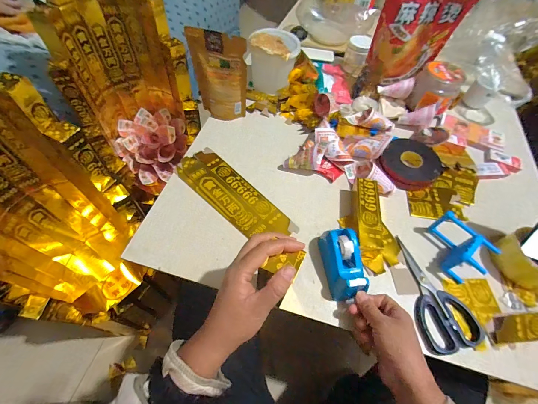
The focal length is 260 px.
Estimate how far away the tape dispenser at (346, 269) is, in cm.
43.1
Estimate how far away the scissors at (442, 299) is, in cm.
44.2
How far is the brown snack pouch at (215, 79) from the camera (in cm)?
57.9
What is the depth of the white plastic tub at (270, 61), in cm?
67.6
